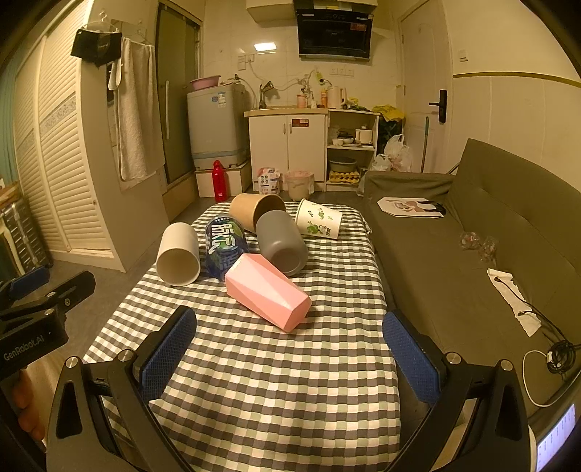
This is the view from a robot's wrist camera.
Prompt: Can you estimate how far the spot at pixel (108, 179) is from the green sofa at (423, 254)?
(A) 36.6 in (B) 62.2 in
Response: (B) 62.2 in

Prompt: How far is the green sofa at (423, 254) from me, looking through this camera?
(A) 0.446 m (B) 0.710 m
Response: (B) 0.710 m

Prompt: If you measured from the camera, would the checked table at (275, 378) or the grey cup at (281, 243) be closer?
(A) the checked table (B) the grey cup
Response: (A) the checked table

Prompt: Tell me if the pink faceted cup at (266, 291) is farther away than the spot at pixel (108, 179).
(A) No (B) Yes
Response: (A) No

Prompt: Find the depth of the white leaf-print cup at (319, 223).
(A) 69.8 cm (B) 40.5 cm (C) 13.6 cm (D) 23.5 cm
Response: (B) 40.5 cm

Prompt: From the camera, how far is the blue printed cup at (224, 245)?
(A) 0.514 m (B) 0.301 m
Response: (B) 0.301 m

